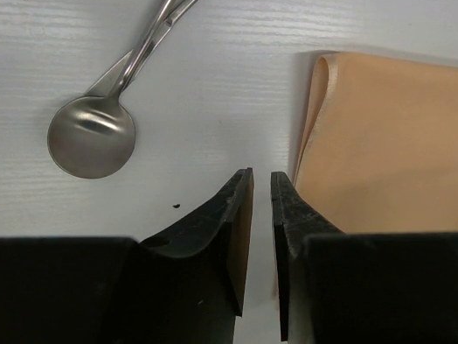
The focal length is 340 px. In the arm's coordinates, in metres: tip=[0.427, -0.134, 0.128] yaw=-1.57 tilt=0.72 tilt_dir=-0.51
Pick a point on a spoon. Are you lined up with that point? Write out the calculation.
Spoon: pixel (92, 133)
Spot straight below the gripper: (205, 122)
Offset right in the picture ≈ -0.073 m
Offset up in the picture ≈ 0.004 m
Picture right, in the arm's axes = (cos(yaw), sin(yaw)) = (cos(-1.57), sin(-1.57)) = (0.001, -1.000)
Picture up, in the arm's axes = (-sin(yaw), cos(yaw)) = (1.000, 0.001)
Move = offset right · picture right + offset up · picture up = -0.073 · (0.001, -1.000) + 0.004 · (1.000, 0.001) = (0.004, 0.073) m
Target = tip + move = (0.427, -0.134) + (0.004, 0.073) = (0.431, -0.061) m
Distance to move = √(0.004² + 0.073²) = 0.073 m
Lined up (within 0.02 m)? 0.073 ≥ 0.02, so no
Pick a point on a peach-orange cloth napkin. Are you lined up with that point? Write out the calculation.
Peach-orange cloth napkin: pixel (400, 136)
Spot straight below the gripper: (205, 122)
Offset right in the picture ≈ 0.185 m
Offset up in the picture ≈ -0.031 m
Picture right, in the arm's axes = (cos(yaw), sin(yaw)) = (cos(-1.57), sin(-1.57)) = (0.001, -1.000)
Picture up, in the arm's axes = (-sin(yaw), cos(yaw)) = (1.000, 0.001)
Move = offset right · picture right + offset up · picture up = 0.185 · (0.001, -1.000) + (-0.031) · (1.000, 0.001) = (-0.031, -0.185) m
Target = tip + move = (0.427, -0.134) + (-0.031, -0.185) = (0.396, -0.319) m
Distance to move = √((-0.031)² + (-0.185)²) = 0.188 m
Lined up (within 0.02 m)? 0.188 ≥ 0.02, so no
